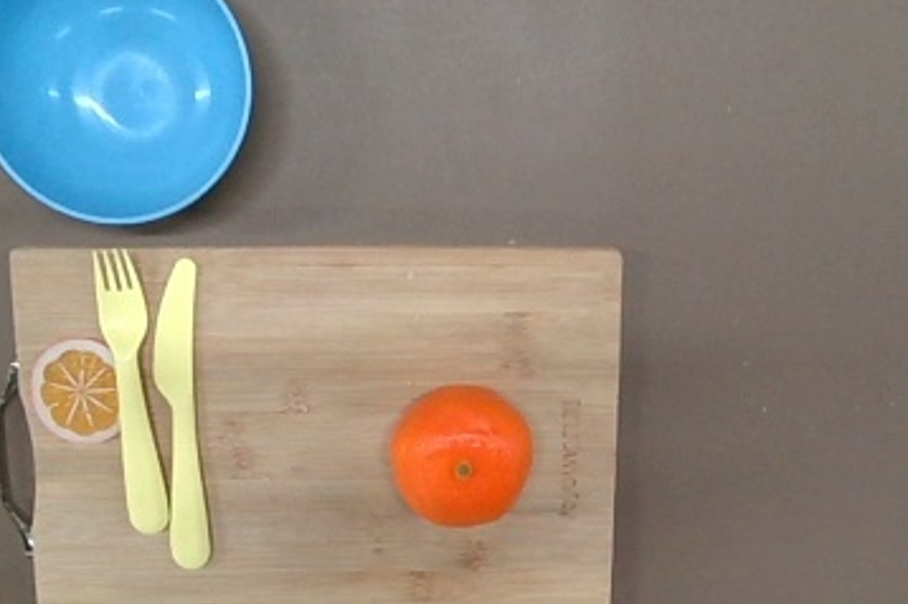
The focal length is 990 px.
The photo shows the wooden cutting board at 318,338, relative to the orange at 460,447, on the left.
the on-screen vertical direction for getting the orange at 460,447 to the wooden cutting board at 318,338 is up
